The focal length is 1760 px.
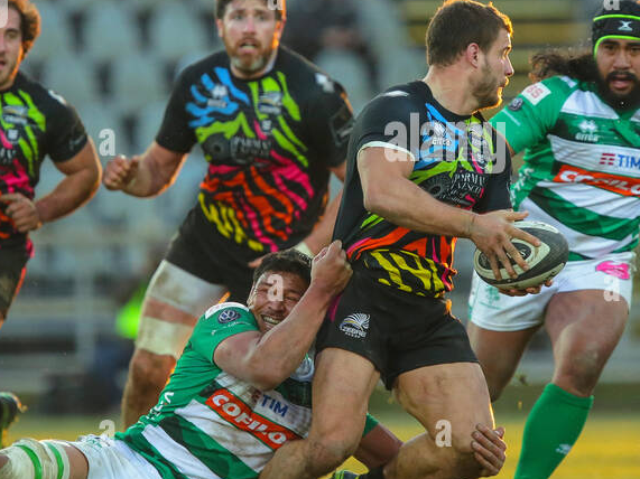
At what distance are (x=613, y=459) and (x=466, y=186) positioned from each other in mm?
6254

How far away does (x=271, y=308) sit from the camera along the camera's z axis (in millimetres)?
6628

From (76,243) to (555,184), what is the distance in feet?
29.5

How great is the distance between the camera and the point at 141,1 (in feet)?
60.8

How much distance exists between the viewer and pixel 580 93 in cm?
780

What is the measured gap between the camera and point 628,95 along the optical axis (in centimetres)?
773

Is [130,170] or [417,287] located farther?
[130,170]

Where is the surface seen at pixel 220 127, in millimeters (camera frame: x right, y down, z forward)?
(-480, -544, 8521)

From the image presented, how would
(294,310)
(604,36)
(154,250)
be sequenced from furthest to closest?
(154,250), (604,36), (294,310)

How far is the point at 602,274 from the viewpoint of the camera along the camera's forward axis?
7.68 metres

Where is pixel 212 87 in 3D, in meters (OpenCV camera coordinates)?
(-0.52, -0.74, 8.58)

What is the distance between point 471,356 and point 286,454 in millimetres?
806

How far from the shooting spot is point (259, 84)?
8542 mm

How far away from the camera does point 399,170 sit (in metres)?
6.31

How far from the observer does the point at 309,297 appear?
20.9ft

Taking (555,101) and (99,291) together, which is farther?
(99,291)

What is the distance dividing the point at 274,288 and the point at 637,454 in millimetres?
6746

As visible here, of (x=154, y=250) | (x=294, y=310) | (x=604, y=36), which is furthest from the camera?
(x=154, y=250)

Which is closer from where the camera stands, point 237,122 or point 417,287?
point 417,287

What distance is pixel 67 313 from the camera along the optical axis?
1611 centimetres

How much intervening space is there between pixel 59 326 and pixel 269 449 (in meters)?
9.74

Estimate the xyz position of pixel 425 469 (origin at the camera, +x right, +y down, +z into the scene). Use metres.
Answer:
(0.40, 0.88, 6.70)

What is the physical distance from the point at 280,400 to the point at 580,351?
1.47 meters
